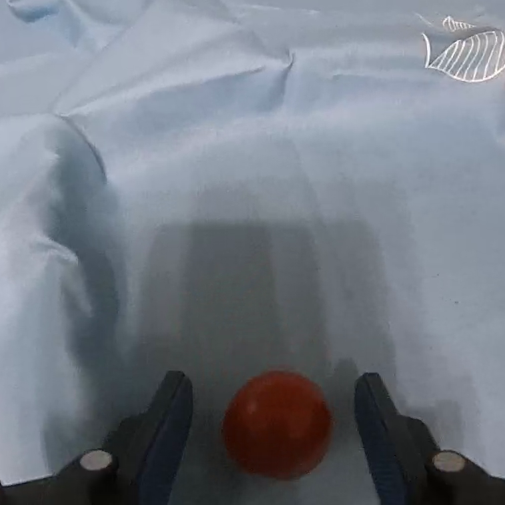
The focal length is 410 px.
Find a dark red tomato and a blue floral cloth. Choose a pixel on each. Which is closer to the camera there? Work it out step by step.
Dark red tomato: pixel (277, 423), depth ≈ 10.6 cm
Blue floral cloth: pixel (210, 128), depth ≈ 17.4 cm
Compare the depths: 10.6 < 17.4
Answer: dark red tomato
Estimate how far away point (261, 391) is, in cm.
11.1
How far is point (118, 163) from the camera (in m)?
0.165
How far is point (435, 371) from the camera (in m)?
0.135
